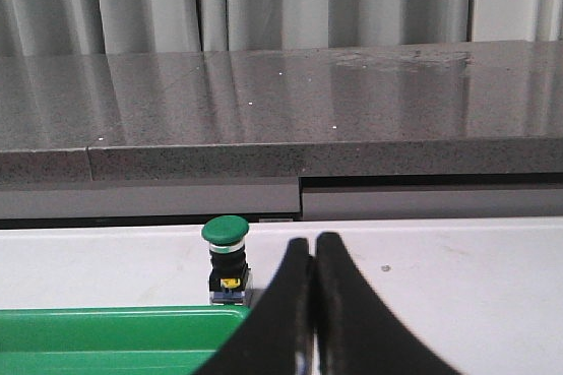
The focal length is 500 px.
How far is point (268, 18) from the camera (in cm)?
116.0
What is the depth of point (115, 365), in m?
0.377
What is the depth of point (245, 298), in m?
0.421
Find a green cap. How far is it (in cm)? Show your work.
Location: (225, 230)
Edges: (202, 230), (248, 230)
Size in the image = 248 - 202 = 46 px
Actual size: about 3.8 cm
Depth = focal length * actual size / size in the image = 500 * 3.8 / 46 = 41.3 cm
